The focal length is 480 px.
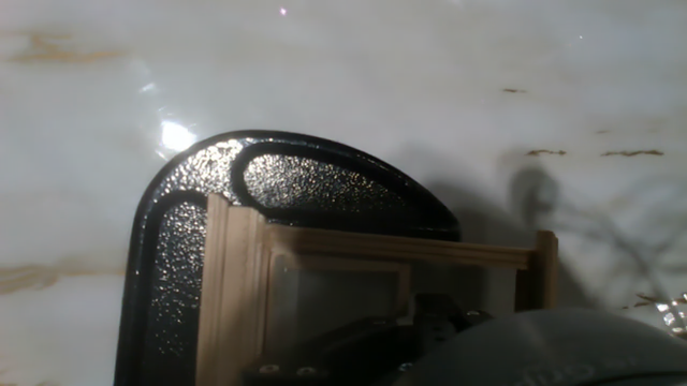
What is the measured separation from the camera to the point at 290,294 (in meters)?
0.203

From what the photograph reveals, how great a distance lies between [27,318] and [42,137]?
75 millimetres

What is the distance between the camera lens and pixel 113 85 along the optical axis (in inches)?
8.14

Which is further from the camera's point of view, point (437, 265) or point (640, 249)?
point (640, 249)

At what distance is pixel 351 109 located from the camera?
0.753ft

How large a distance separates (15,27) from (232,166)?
10.5 cm

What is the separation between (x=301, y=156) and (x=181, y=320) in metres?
0.085

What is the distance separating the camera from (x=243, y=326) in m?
0.189

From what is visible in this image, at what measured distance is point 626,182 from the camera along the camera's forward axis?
0.263m

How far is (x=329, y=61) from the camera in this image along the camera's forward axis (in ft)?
0.744

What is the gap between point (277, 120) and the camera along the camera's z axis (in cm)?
22.2

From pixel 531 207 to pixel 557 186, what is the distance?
19 mm

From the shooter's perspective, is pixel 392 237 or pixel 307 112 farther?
pixel 307 112

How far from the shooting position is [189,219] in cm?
20.1

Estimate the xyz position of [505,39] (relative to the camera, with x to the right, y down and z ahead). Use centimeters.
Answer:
(7.8, -7.9, 24.7)

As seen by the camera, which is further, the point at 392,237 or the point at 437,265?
the point at 437,265

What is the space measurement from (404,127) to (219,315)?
121 mm

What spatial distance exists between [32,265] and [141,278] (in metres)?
0.046

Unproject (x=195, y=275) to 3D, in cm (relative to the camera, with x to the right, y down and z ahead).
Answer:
(-6.4, 3.3, 20.2)

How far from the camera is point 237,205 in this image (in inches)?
8.01

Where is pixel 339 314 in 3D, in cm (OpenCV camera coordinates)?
(-0.5, 5.2, 20.9)
